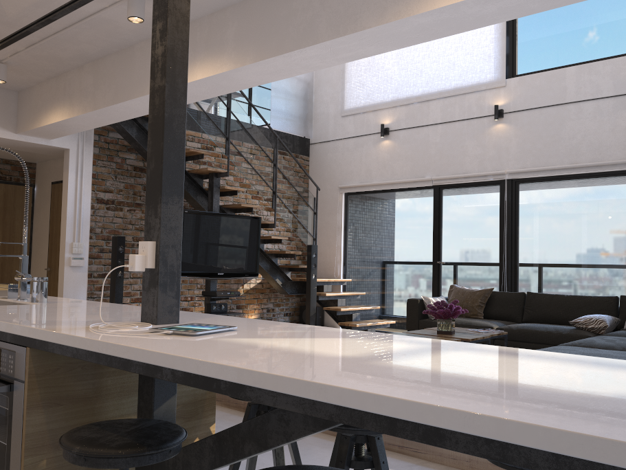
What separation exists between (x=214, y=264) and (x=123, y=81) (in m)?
2.66

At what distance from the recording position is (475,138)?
7803 mm

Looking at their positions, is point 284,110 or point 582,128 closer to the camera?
point 582,128

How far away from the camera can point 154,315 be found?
2157 millimetres

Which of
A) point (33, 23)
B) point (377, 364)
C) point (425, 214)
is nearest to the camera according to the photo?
point (377, 364)

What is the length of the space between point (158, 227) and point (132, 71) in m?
3.14

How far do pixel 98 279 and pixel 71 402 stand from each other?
5.13 meters

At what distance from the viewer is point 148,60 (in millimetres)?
4746

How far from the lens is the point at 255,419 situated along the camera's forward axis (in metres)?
1.79

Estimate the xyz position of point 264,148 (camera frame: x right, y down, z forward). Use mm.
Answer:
(-612, -1082, 7646)

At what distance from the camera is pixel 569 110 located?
7.03 metres

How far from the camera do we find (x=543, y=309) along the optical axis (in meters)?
6.58

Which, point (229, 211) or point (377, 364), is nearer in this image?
point (377, 364)

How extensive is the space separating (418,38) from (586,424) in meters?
2.91

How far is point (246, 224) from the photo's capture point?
741 centimetres

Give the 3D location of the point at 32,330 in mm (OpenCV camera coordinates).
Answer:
(-913, 310, 1987)

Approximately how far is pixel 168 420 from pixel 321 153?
25.1 ft

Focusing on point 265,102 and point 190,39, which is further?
point 265,102

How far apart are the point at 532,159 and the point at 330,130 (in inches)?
130

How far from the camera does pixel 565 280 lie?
7040 millimetres

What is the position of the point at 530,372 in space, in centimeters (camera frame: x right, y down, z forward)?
(47, 30, 133)

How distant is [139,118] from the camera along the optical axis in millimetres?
6815

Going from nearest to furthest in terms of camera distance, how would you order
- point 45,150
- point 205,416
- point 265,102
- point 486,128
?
point 205,416 < point 45,150 < point 486,128 < point 265,102
